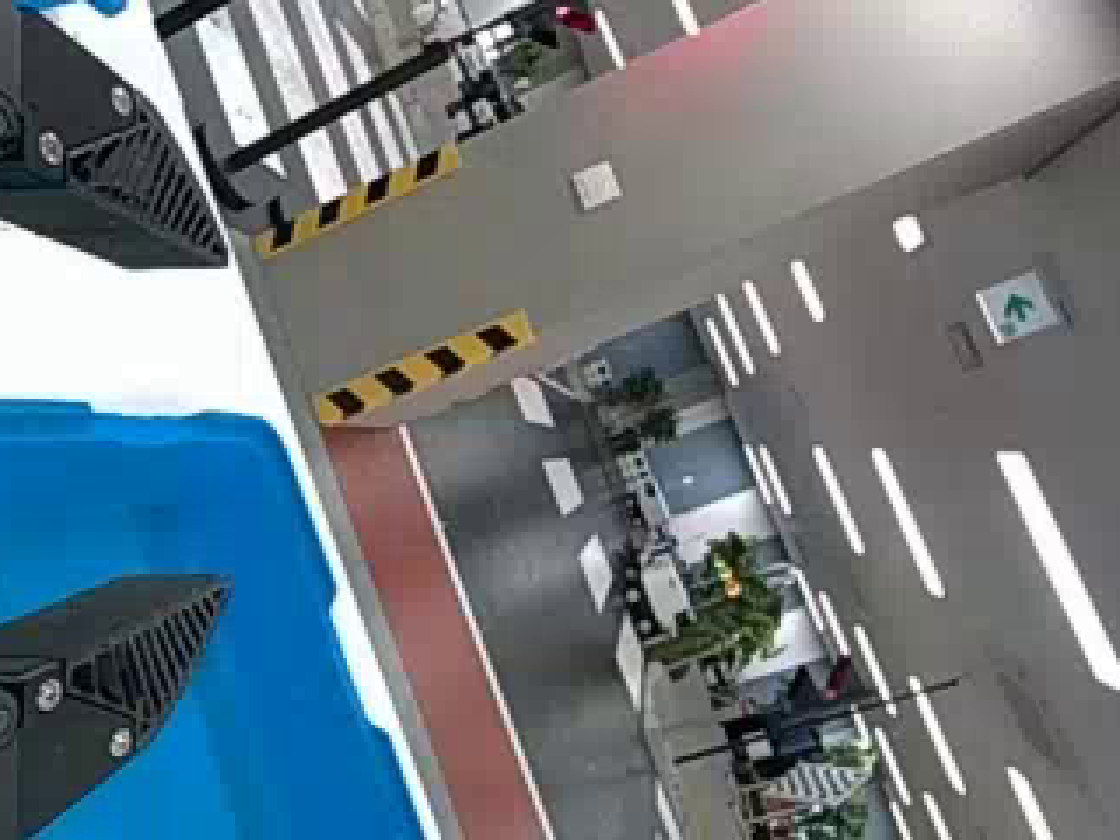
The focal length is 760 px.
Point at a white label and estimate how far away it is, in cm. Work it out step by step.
Location: (1020, 313)
Endpoints: (989, 320), (1047, 297)
Apparent size = √((1047 - 989)² + (320 - 297)²) = 62 px
True size ≈ 23.1 cm
Distance = focal length × true size / apparent size = 760 × 23.1 / 62 = 283.2 cm
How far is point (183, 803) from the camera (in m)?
0.423
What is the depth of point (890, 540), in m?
7.076
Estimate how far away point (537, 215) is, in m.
2.464
